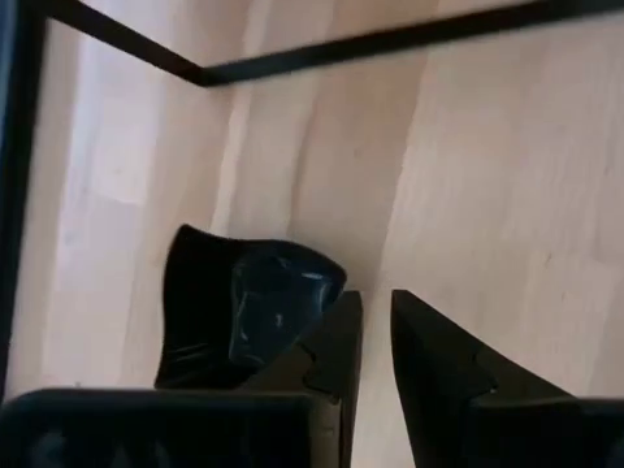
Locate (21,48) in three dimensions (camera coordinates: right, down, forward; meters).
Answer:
(-0.178, -0.114, 0.269)

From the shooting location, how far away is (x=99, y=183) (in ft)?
0.856

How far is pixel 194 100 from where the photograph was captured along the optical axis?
0.763ft

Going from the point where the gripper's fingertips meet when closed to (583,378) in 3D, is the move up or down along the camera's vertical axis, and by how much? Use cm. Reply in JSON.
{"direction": "down", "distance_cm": 3.7}

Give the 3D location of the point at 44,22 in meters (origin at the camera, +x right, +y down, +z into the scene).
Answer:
(-0.168, -0.134, 0.276)

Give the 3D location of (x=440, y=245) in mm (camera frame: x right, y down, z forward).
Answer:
(56, 5, 181)

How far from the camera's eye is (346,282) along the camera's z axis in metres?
0.198

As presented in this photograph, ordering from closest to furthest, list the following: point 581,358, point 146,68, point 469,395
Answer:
point 469,395
point 581,358
point 146,68

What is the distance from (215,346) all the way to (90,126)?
0.518 feet

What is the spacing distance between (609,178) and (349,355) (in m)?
0.143

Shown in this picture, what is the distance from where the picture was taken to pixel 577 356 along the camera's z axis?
0.160 metres

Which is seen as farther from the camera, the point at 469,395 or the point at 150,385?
the point at 150,385

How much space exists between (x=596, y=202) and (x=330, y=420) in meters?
0.159

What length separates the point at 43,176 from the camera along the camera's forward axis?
28.0cm

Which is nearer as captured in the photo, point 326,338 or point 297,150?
point 326,338

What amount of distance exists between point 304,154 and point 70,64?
0.172m

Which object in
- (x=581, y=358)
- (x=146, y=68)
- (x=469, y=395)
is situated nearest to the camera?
(x=469, y=395)

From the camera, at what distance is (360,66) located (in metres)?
0.194

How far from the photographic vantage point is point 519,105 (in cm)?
16.7

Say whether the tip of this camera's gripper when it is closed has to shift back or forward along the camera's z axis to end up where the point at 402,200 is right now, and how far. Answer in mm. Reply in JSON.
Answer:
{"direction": "forward", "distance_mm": 79}

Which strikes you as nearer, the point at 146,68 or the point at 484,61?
the point at 484,61

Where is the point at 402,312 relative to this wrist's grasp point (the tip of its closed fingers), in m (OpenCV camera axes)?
(0.003, -0.003, -0.018)

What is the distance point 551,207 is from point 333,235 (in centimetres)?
9.4

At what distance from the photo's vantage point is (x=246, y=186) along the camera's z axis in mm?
220

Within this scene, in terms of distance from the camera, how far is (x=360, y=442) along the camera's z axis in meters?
0.198

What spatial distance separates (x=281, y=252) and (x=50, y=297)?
17.8 centimetres

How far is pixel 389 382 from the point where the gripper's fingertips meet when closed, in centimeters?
9.8
